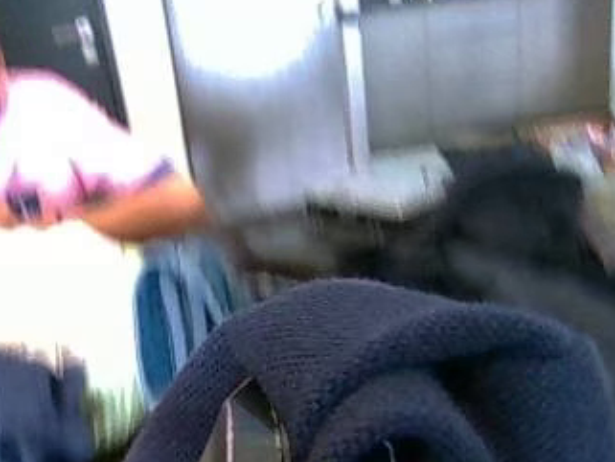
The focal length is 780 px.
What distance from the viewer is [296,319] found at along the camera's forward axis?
103 mm

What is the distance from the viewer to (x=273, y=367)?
0.094 meters

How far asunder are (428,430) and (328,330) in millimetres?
20

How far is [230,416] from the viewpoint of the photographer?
0.283 feet

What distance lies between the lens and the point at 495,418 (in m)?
0.091

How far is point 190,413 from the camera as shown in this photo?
109 millimetres

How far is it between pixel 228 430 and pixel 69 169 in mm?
1008

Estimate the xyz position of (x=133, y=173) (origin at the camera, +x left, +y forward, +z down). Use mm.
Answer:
(235, 1046, -78)

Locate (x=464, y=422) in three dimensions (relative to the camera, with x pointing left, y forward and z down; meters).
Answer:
(-0.017, 0.085, 0.021)

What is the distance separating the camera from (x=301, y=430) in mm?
82

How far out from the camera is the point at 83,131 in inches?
41.49

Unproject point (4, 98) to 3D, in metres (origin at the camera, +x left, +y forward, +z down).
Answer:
(0.401, 1.018, -0.176)

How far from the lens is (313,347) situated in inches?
3.62

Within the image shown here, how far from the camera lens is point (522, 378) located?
0.299 feet
